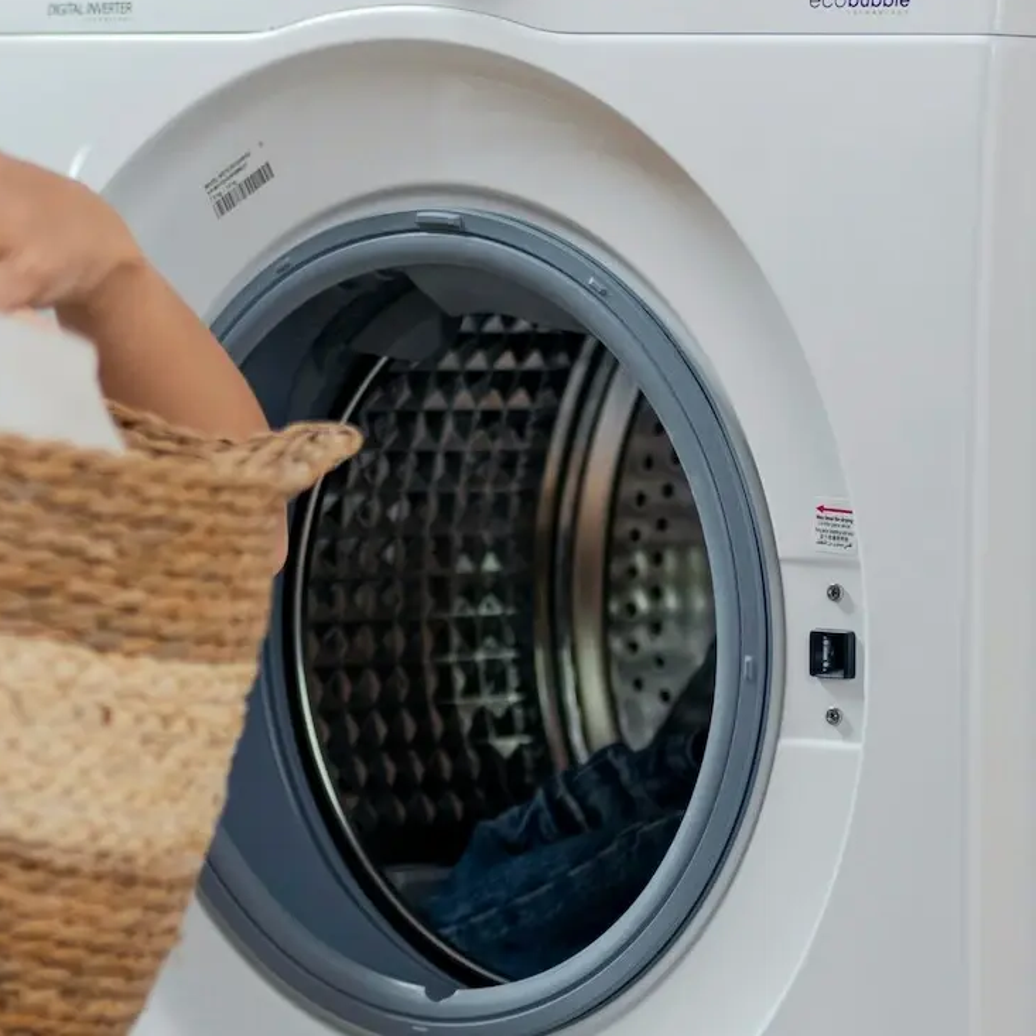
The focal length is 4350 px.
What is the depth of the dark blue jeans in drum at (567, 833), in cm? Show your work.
Opposite edges: (422, 918), (714, 692)
True span ≈ 19.7 cm
Span in pixels = √((714 − 422)² + (918 − 692)²) = 369 px
Distance = focal length × true span ÷ span in pixels = 4350 × 19.7 ÷ 369 = 232.2 cm
